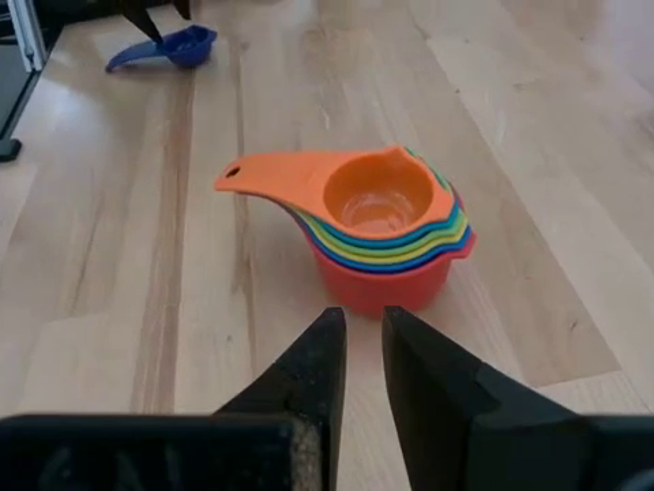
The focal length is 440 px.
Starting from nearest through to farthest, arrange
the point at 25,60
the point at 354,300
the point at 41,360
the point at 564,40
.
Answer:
the point at 354,300 → the point at 41,360 → the point at 564,40 → the point at 25,60

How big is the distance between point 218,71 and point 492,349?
1.213 feet

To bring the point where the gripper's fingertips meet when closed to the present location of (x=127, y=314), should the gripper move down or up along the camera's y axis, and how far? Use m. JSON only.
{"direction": "down", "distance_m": 0.024}

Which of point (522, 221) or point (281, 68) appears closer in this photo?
point (522, 221)

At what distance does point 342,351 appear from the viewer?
0.277 ft

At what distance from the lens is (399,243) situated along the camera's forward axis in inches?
8.29

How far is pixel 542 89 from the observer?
1.212 ft

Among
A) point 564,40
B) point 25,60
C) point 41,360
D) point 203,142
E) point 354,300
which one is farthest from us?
point 25,60

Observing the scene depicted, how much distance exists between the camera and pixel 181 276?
0.29m

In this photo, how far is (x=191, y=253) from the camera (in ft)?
1.00

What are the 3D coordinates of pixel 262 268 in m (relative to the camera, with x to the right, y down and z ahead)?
(-0.043, 0.015, 0.290)

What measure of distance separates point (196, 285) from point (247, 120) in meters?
0.17

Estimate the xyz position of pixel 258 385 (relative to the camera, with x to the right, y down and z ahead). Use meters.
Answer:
(-0.010, 0.021, 0.066)

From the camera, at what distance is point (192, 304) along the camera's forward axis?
279mm

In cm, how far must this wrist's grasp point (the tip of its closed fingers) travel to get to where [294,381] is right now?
4.4

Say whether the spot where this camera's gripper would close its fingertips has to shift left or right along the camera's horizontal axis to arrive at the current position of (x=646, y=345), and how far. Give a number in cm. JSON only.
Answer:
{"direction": "right", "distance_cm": 15.8}

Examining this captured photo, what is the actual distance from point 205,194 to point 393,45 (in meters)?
0.24

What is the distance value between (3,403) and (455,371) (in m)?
0.29

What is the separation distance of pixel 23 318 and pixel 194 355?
12.8cm

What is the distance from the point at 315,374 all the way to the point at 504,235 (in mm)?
245

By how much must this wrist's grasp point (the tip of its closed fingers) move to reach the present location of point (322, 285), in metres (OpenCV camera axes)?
(-0.012, 0.005, 0.167)

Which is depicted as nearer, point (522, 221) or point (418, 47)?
point (522, 221)

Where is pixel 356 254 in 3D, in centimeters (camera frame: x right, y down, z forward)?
(1.4, 0.4, 21.4)

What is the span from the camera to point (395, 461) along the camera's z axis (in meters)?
0.21

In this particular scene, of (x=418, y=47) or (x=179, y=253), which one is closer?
(x=179, y=253)

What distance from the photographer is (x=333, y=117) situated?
0.38 m

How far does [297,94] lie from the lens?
1.329ft
